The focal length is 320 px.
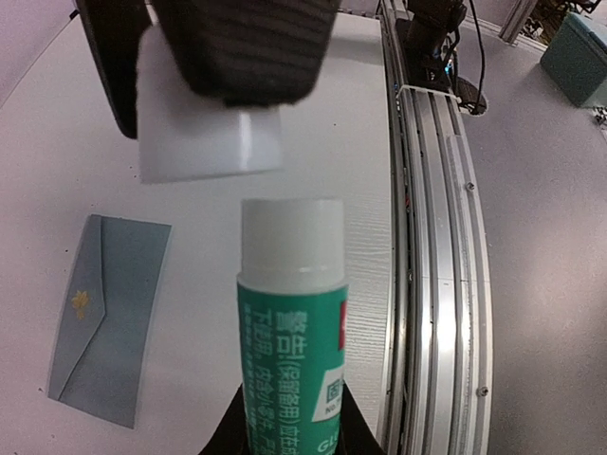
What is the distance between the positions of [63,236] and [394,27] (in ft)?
2.05

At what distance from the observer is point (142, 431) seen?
9.60 inches

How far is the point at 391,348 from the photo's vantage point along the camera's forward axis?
0.972 ft

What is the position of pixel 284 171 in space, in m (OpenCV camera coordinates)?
(-0.012, -0.059, 0.373)

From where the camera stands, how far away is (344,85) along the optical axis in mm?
442

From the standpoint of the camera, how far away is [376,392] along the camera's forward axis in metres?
0.28

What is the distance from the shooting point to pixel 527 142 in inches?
16.46

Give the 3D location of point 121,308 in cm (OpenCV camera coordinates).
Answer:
(-17.8, 8.9, 29.3)

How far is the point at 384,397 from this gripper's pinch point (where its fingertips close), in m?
0.23

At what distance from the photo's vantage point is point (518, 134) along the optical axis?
1.387ft

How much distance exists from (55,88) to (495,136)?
28.94 inches

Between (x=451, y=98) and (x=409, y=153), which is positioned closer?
(x=409, y=153)

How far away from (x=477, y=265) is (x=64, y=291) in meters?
0.47

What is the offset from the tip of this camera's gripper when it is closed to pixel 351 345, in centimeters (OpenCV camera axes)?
(5.6, 6.8, 20.3)

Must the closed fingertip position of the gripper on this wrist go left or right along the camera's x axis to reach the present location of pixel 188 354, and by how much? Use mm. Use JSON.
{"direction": "left", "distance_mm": 102}

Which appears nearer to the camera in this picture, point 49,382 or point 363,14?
point 49,382

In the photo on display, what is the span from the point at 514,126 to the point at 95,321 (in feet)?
2.11

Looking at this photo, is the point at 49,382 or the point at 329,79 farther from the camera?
the point at 329,79

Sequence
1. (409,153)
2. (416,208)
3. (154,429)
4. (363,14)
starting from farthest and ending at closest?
(363,14) → (409,153) → (416,208) → (154,429)

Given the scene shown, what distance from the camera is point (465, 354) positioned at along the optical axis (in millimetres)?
282

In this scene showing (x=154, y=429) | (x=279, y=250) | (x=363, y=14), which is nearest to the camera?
(x=279, y=250)

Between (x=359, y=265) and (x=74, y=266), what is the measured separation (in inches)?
12.57

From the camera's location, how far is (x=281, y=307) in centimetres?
4.6

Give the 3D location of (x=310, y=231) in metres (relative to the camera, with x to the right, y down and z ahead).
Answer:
(0.002, 0.001, 0.045)

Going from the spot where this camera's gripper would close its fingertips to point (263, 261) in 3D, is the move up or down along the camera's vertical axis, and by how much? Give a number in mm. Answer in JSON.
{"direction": "up", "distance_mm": 47}

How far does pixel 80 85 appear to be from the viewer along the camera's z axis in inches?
16.87

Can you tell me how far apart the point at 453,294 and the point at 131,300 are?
0.34m
